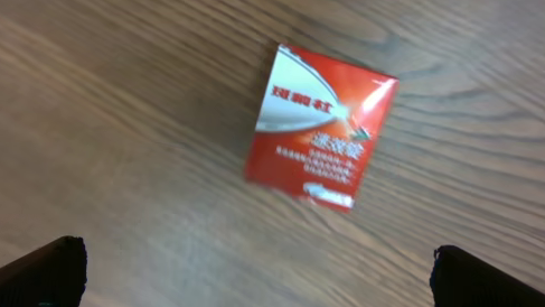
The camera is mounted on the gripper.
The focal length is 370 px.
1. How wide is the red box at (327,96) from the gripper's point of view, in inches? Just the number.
3
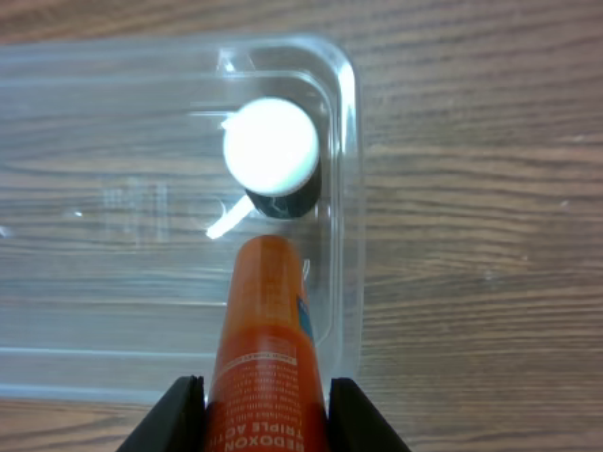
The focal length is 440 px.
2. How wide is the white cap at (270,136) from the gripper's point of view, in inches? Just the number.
1
